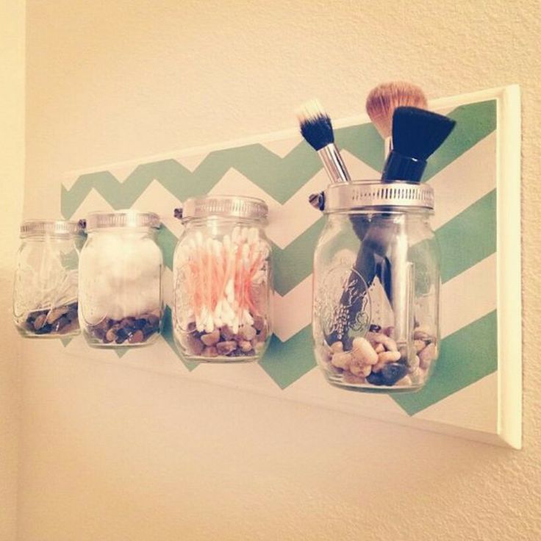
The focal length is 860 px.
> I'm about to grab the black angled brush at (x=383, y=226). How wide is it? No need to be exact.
3 cm
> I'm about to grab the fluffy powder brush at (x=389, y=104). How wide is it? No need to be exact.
4 cm
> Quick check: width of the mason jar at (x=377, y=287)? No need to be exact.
8 cm
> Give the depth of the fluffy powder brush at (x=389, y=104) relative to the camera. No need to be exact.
55 cm
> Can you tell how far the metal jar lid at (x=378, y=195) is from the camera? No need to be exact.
52 cm
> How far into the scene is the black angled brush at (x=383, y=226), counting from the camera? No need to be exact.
53 cm
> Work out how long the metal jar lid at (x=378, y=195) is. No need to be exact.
7 cm
